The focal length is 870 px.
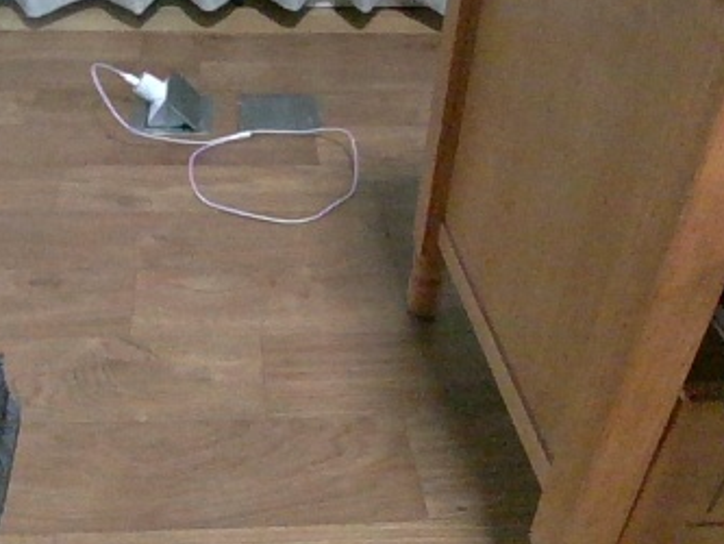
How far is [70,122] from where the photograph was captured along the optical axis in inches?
50.85

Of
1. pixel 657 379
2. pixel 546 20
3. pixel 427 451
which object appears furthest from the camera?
pixel 427 451

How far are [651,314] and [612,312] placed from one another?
3.8 centimetres

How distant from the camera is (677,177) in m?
0.42

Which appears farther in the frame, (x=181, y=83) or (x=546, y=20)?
(x=181, y=83)

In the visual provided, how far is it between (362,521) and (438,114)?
1.219 ft

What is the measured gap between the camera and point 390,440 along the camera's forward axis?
83.2cm

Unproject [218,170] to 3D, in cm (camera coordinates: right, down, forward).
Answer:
(-20.4, -14.4, 121.2)

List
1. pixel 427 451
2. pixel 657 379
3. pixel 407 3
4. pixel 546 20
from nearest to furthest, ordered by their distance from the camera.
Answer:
pixel 657 379, pixel 546 20, pixel 427 451, pixel 407 3

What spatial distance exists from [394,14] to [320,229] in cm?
77.9

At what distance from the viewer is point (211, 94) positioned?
1418 mm

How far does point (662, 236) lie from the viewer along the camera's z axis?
43.6 cm

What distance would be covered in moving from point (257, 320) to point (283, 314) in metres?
0.03

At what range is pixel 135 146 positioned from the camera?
1250mm

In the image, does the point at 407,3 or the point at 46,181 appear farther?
the point at 407,3

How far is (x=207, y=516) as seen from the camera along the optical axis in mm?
743

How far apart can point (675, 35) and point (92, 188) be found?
0.90 metres

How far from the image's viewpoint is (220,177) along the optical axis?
3.942ft

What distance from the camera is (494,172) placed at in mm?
704

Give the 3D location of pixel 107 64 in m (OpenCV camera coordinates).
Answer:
(-0.451, -0.369, 1.485)

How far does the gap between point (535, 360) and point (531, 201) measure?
0.369 ft

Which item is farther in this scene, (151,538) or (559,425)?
(151,538)

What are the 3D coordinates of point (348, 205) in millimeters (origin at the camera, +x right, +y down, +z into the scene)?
(-19, -90, 1167)
